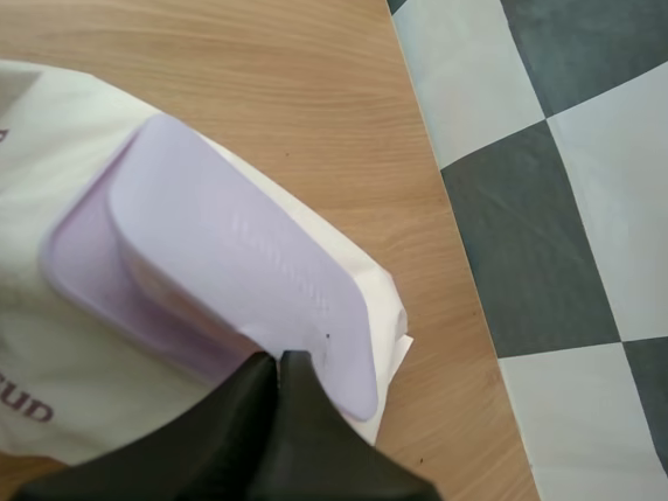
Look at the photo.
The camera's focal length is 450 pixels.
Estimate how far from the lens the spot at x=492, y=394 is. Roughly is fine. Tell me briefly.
32 cm from the camera.
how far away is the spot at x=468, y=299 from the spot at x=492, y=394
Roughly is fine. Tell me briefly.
About 7 cm, straight-line.
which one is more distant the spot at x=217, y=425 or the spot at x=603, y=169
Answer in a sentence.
The spot at x=603, y=169 lies farther out.
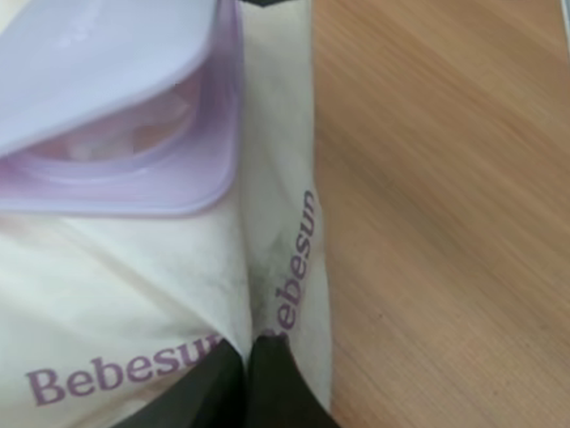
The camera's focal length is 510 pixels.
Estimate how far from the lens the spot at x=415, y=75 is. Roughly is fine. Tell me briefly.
30 cm from the camera.
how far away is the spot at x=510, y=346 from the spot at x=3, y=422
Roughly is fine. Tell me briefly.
About 18 cm, straight-line.
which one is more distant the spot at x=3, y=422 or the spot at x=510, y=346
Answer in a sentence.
The spot at x=510, y=346 lies farther out.
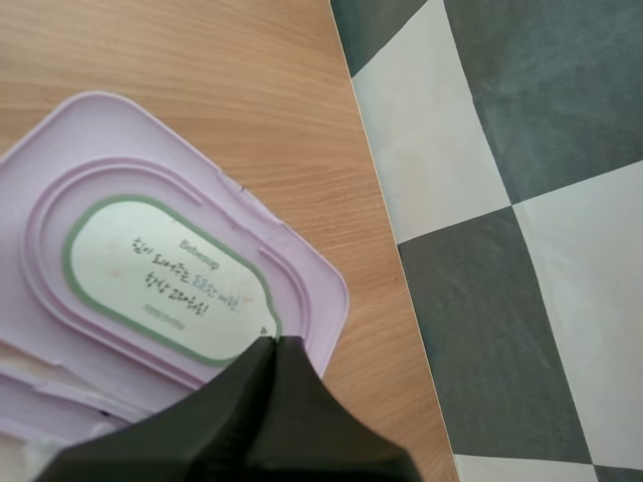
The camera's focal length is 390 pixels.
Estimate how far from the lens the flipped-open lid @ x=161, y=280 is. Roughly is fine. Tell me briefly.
18 cm from the camera.
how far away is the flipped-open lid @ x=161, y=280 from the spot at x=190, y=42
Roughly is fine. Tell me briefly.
About 14 cm, straight-line.
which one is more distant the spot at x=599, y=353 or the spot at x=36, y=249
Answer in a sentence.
The spot at x=599, y=353 lies farther out.
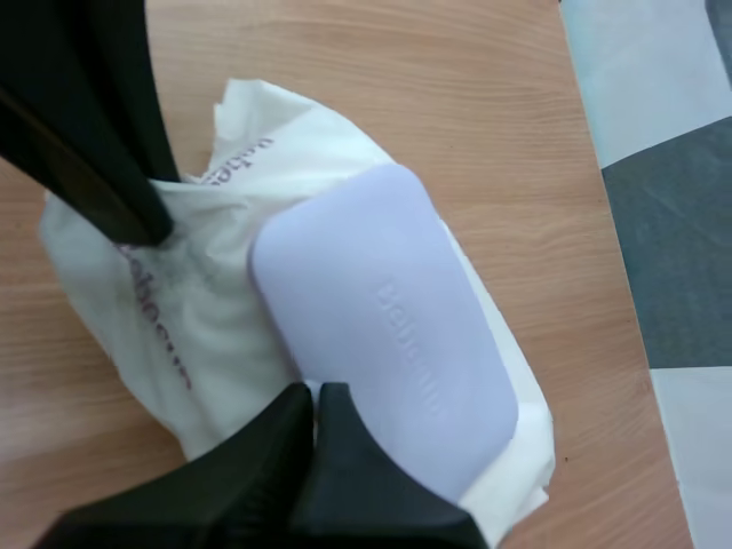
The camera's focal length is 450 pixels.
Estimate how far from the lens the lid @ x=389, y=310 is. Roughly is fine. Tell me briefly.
11 cm from the camera.
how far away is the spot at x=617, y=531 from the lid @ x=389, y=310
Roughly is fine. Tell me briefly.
About 25 cm, straight-line.
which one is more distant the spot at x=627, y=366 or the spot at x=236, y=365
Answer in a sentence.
The spot at x=627, y=366 lies farther out.
